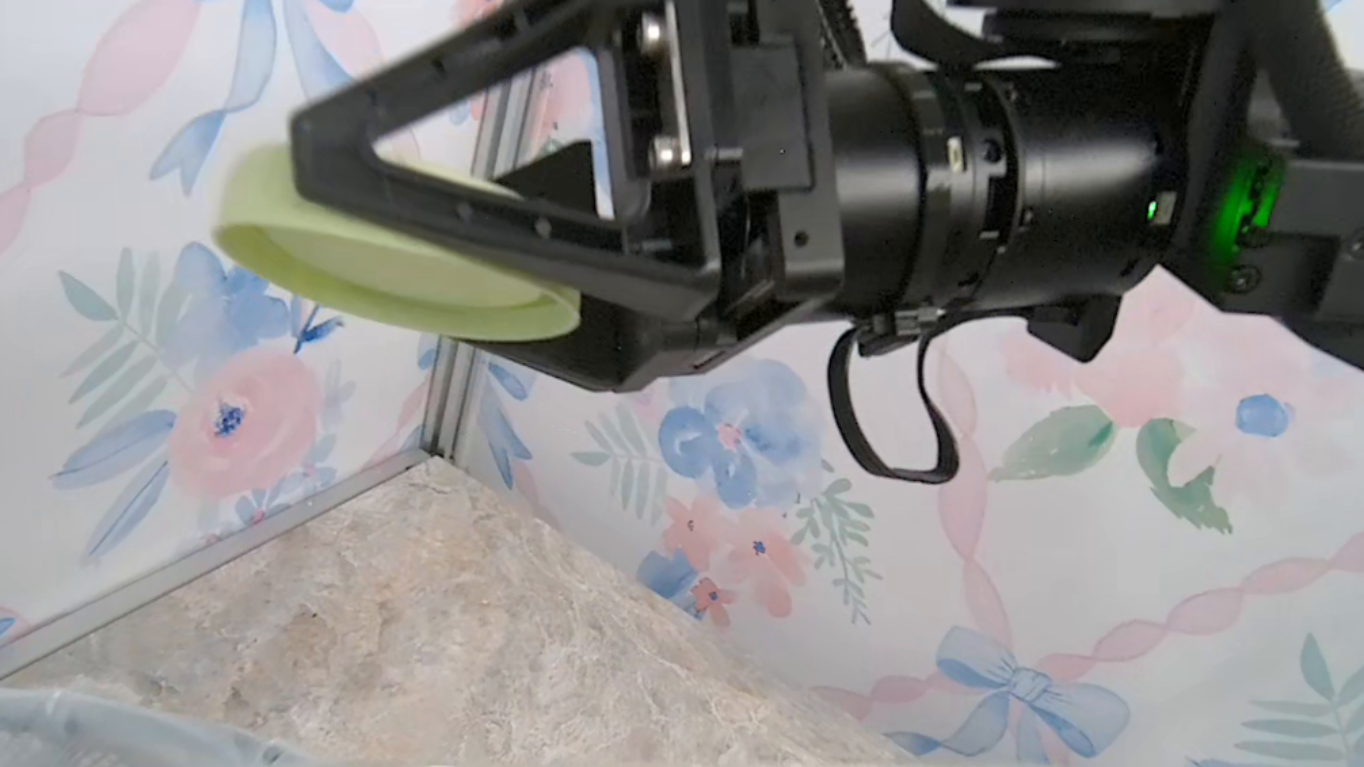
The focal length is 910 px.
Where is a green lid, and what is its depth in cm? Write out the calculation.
Position in the image: (317, 252)
Endpoints: (226, 189), (528, 339)
Span in the image = √((528 - 226)² + (339 - 189)²) = 337 px
Actual span ≈ 6.7 cm
Depth = focal length × actual span / span in the image = 910 × 6.7 / 337 = 18.1 cm
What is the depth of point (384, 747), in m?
0.579
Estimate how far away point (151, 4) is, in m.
0.489
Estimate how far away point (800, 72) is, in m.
0.169
